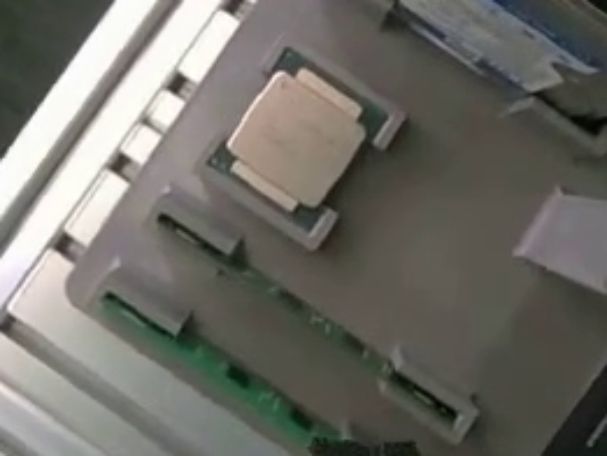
- the ram at x=187, y=366 distance to camera: 37.4 centimetres
- more remote of the square processor chip at x=294, y=138 and the hard drive at x=512, y=17: the square processor chip
- the grey holder at x=463, y=240 distance to camera: 36.7 centimetres
